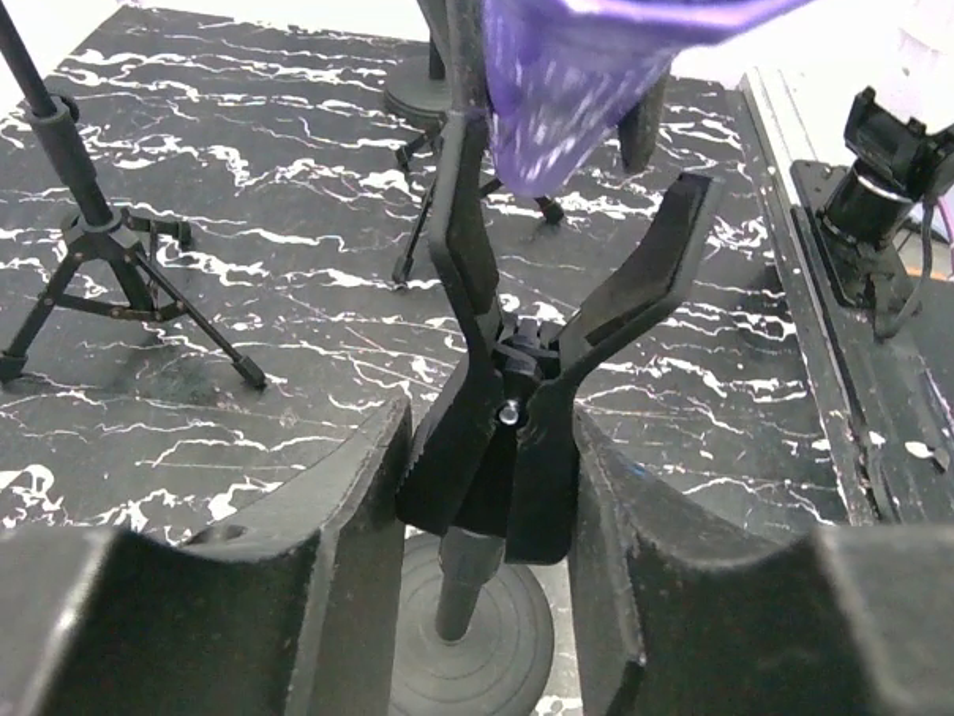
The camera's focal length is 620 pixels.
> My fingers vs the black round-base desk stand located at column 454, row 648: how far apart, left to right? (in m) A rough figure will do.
Left by 0.02 m
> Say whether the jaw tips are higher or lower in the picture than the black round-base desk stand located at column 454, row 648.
Higher
